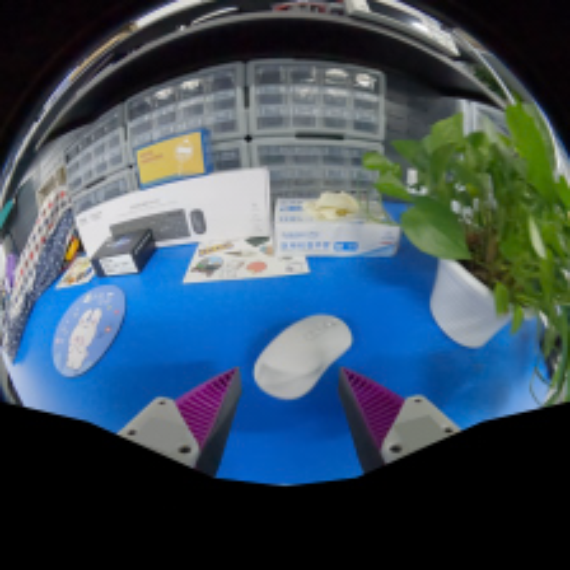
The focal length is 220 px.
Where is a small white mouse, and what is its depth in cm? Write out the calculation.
Pixel: (296, 360)
Opposite edges: (281, 334), (322, 376)
Span in the image = sqrt((322 - 281)^2 + (376 - 334)^2) = 59 px
Physical span ≈ 5.8 cm
Depth = focal length * physical span / span in the image = 220 * 5.8 / 59 = 21.6 cm
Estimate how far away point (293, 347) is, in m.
0.207
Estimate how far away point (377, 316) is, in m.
0.275
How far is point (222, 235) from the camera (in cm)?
43.0
